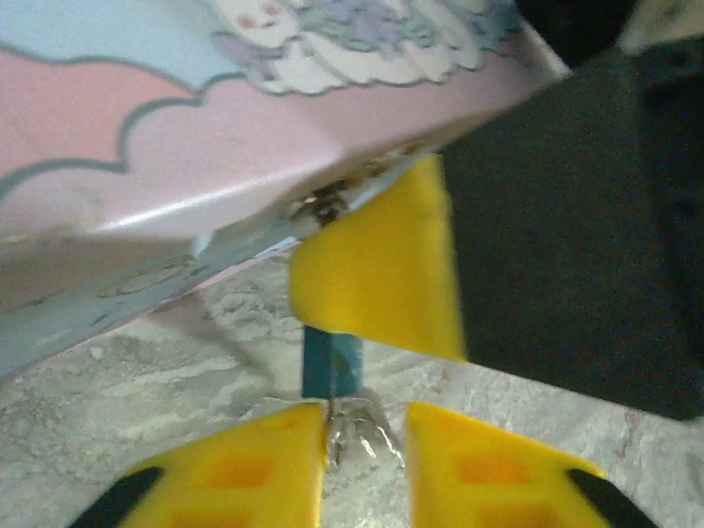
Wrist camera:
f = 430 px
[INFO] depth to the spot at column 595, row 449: 21 cm.
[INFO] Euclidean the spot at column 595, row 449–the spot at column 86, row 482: 21 cm.
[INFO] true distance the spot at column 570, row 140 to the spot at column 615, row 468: 21 cm.
